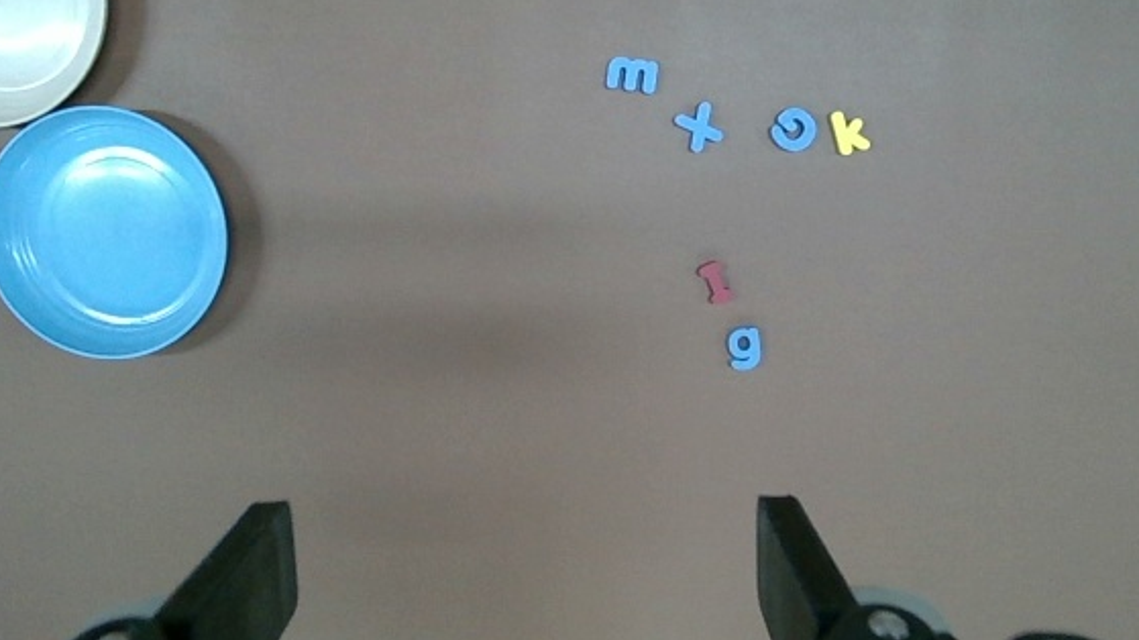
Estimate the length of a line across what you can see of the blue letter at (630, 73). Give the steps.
Actual span ≈ 3.7 cm
Edge pixels: (609, 70), (657, 78)
Span in the image = sqrt((657 - 609)^2 + (78 - 70)^2) = 49 px
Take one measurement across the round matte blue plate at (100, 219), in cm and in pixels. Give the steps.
Actual span ≈ 19.9 cm
Edge pixels: (102, 107), (102, 357)
Span in the image = 357 - 107 = 250 px
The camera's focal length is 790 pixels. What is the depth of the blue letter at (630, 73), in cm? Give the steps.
Depth = focal length * actual span / span in the image = 790 * 3.7 / 49 = 59.7 cm
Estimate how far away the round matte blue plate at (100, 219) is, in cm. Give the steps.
Depth = focal length * actual span / span in the image = 790 * 19.9 / 250 = 62.9 cm
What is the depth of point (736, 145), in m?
0.596
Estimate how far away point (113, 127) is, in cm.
60.5
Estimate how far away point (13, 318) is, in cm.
64.5
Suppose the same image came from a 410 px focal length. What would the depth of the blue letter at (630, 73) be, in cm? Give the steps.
Depth = focal length * actual span / span in the image = 410 * 3.7 / 49 = 31.0 cm
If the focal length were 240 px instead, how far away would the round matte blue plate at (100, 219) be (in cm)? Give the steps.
Depth = focal length * actual span / span in the image = 240 * 19.9 / 250 = 19.1 cm
